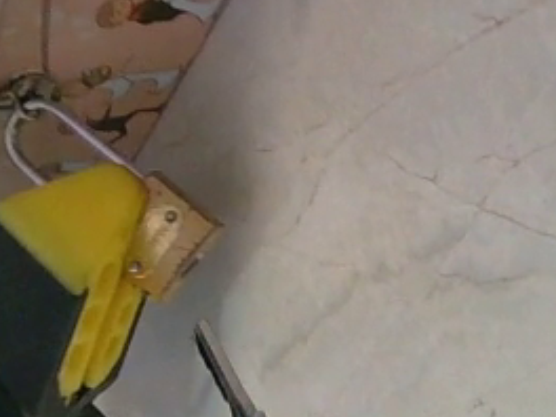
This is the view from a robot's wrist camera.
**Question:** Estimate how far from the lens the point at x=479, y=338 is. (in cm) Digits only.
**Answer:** 18.7

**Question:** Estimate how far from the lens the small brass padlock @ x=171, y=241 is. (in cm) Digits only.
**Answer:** 23.3

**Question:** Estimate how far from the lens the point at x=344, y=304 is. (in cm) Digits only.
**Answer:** 22.6

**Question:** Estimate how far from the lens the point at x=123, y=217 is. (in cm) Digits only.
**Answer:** 22.0

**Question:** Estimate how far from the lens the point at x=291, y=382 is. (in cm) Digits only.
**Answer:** 25.2

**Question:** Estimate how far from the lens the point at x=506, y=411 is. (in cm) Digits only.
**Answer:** 18.3

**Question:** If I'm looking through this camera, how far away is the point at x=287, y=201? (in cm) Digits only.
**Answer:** 24.2

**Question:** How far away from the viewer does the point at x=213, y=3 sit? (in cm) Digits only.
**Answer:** 24.7

